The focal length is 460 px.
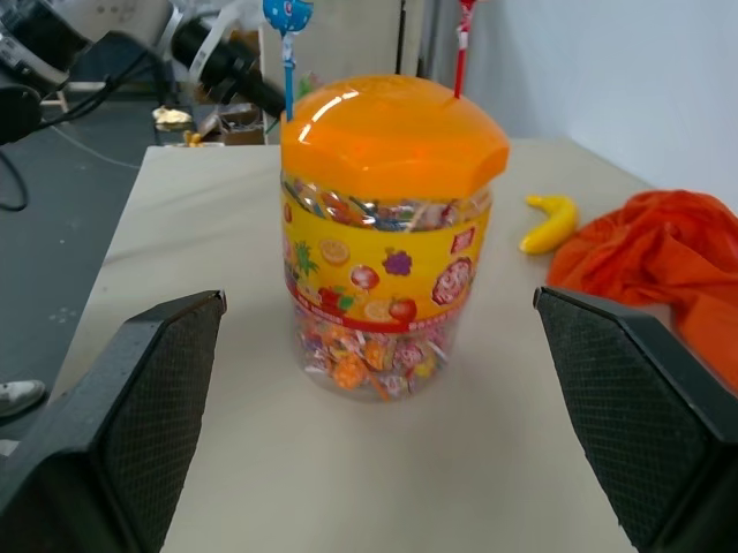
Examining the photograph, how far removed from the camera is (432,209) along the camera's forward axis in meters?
0.24

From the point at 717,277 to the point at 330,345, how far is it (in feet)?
1.10

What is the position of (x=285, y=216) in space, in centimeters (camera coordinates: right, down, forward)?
(-4.6, -3.6, 27.0)

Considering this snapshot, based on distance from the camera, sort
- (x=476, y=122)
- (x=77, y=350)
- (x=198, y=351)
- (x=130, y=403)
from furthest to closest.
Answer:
(x=77, y=350)
(x=476, y=122)
(x=198, y=351)
(x=130, y=403)

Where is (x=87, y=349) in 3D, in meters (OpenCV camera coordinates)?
(-0.208, 0.056, 0.340)

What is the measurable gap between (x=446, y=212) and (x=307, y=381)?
166 millimetres

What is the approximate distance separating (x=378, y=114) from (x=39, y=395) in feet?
4.27

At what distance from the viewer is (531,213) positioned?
0.56 m

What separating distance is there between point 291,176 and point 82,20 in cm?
24.3

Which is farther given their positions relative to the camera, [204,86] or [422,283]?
[204,86]

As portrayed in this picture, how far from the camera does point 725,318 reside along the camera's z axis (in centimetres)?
35.9

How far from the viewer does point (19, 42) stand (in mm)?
333

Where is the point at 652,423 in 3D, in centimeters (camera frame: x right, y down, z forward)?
(4.2, 2.2, 6.5)

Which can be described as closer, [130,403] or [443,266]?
[130,403]

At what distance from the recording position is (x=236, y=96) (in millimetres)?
440

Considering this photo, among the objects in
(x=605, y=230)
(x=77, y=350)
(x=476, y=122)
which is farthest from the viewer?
(x=605, y=230)

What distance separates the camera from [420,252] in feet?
0.80

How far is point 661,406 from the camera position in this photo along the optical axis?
6.4 centimetres

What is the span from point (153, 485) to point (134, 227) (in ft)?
1.57

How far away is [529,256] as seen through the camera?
483mm

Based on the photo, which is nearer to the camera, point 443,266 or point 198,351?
point 198,351

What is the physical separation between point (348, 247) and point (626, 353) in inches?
7.14

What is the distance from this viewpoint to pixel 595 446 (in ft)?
0.26
